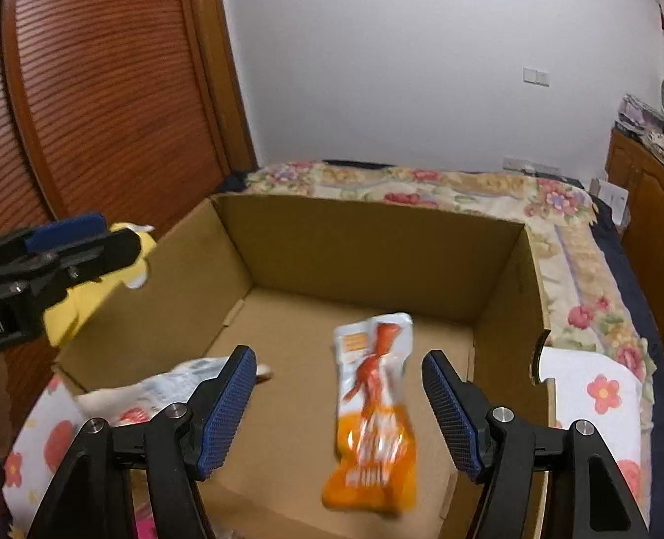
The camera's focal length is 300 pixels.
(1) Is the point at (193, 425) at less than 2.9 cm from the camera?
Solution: no
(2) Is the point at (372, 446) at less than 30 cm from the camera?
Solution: yes
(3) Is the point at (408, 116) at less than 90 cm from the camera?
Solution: no
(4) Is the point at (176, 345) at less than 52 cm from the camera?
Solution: yes
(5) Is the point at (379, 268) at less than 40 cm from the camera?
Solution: yes
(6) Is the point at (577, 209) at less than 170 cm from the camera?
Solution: yes
